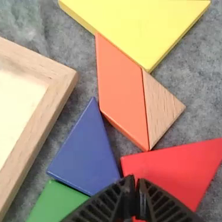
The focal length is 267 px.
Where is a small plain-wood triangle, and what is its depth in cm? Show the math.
Location: (161, 108)
Edge pixels: (146, 108), (183, 105)
Apparent size = sqrt((183 - 146)**2 + (108 - 105)**2) = 37 px
Actual size ~ 2.3 cm
Distance = focal length * actual size / apparent size = 267 * 2.3 / 37 = 16.6 cm
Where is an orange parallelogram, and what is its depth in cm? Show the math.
Location: (120, 94)
Edge pixels: (98, 94), (143, 90)
Apparent size = sqrt((143 - 98)**2 + (94 - 90)**2) = 45 px
Actual size ~ 2.6 cm
Distance = focal length * actual size / apparent size = 267 * 2.6 / 45 = 15.4 cm
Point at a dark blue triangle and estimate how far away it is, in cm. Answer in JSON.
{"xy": [85, 154], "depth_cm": 14.0}
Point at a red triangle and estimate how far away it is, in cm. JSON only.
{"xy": [181, 165], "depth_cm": 14.9}
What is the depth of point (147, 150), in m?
0.148
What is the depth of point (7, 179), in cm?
12.9
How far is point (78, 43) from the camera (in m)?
0.163
